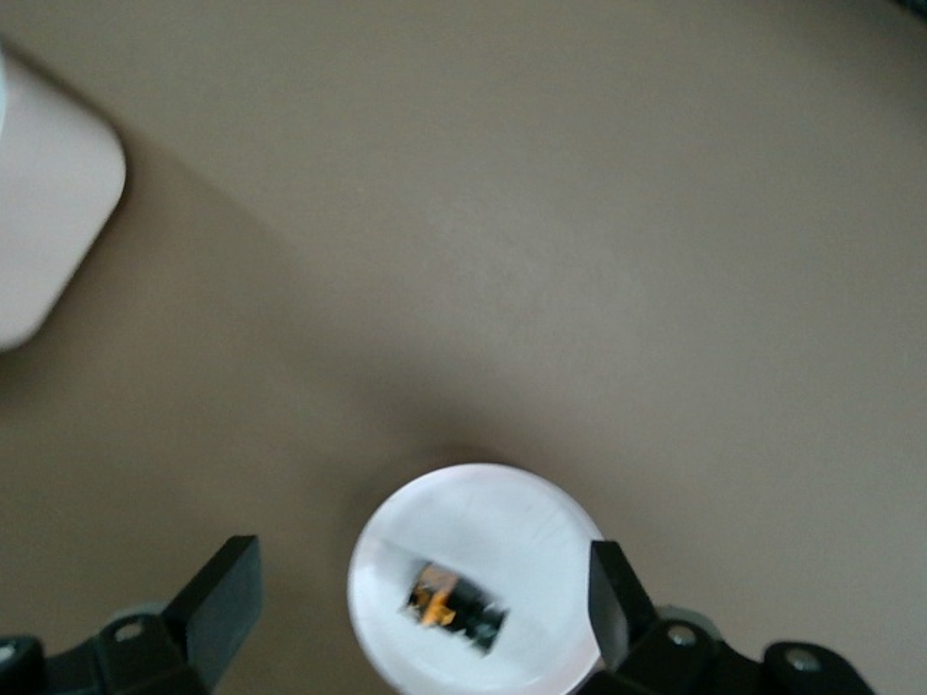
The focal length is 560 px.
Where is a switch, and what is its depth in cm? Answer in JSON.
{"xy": [454, 604], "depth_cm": 37.7}
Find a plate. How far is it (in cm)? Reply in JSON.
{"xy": [493, 521], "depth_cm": 40.7}
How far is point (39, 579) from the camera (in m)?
0.44
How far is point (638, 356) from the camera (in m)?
0.40
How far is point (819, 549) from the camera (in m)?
0.39
